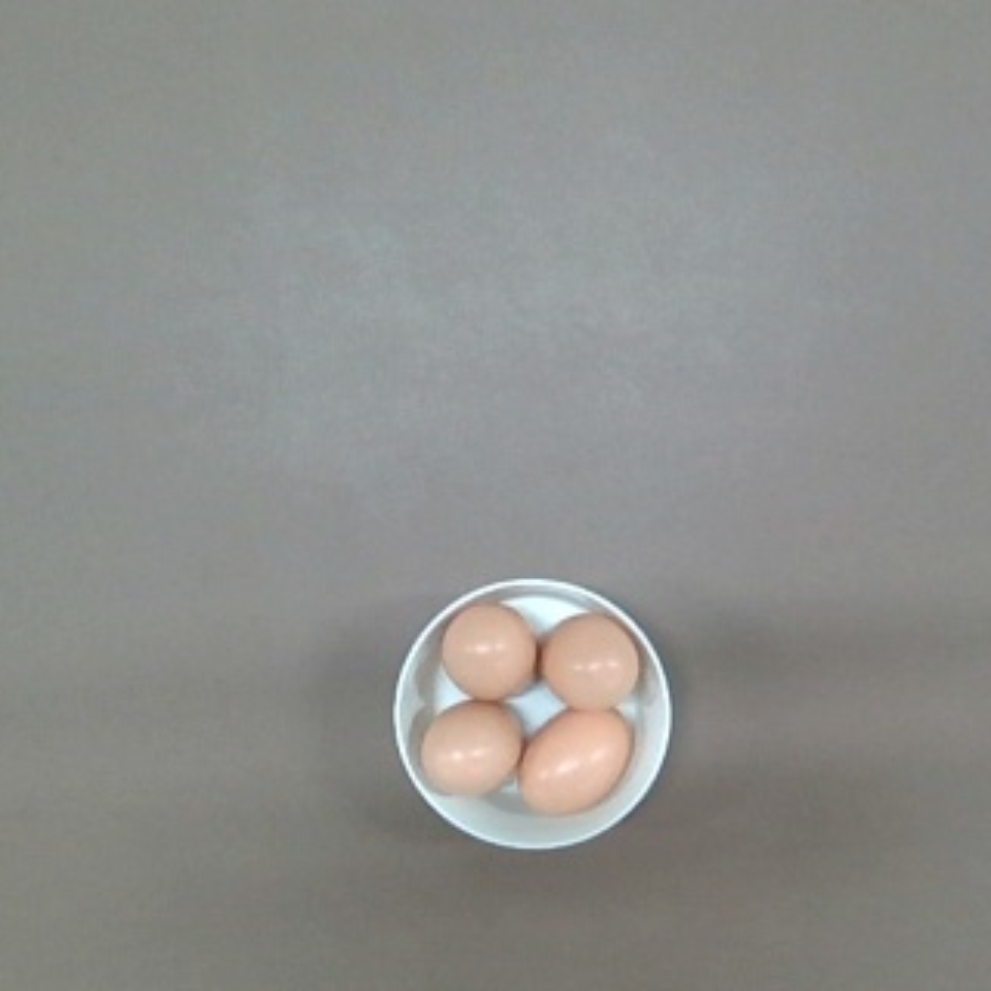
From one position equally far from both, which of the white bowl @ (x=500, y=819) or the egg @ (x=577, y=757) would still fit entirely in the frame at a tighter zoom?
The egg.
If held right in front of the wrist camera, which would block less of the view, the egg @ (x=577, y=757) or the white bowl @ (x=500, y=819)?
The egg.
